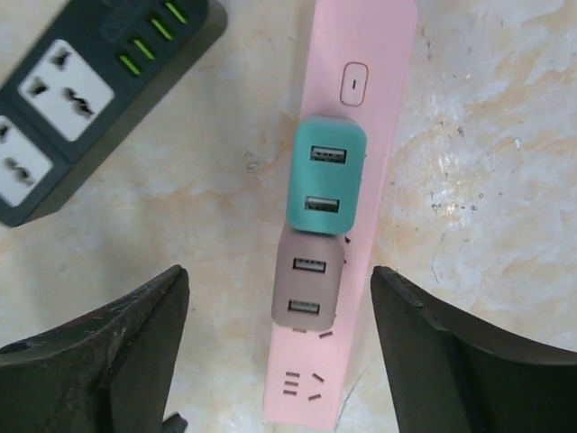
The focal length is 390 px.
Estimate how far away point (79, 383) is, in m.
0.070
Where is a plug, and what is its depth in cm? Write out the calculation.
Position in the image: (331, 139)
Opposite edges: (317, 233), (334, 119)
Size in the image = √((334 - 317)² + (233 - 119)²) = 115 px
Real size ≈ 4.1 cm
Depth = focal length × real size / size in the image = 390 × 4.1 / 115 = 13.9 cm
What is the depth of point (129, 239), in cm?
23.2
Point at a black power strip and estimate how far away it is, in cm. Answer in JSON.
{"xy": [116, 50], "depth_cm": 17.3}
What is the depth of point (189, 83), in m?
0.205
